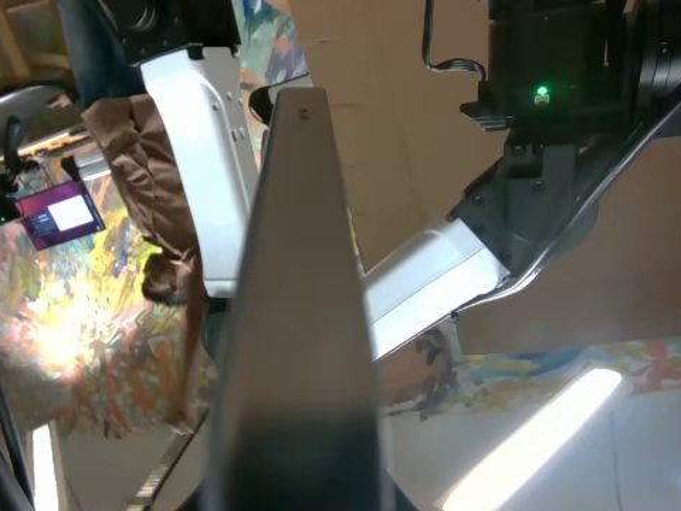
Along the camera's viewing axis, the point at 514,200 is 10 inches out.
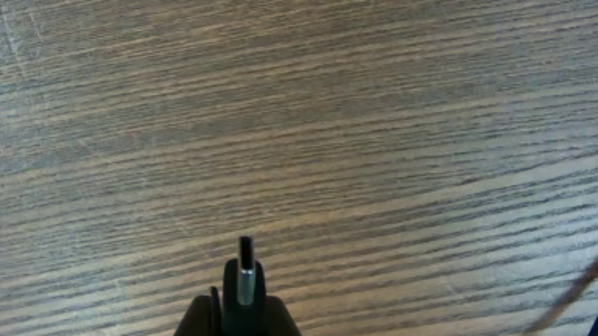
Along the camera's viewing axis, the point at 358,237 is 7 inches out.
